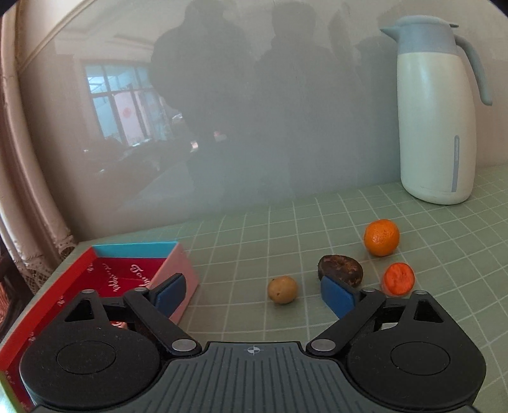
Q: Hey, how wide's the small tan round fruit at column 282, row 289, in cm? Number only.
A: 2.8
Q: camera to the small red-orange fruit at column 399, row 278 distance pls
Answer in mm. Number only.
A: 174
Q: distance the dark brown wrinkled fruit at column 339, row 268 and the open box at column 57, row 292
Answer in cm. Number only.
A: 33.5
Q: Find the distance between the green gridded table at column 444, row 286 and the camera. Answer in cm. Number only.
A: 16.5
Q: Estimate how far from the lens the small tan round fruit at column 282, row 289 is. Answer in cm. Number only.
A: 20.2
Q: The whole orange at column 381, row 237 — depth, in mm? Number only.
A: 214
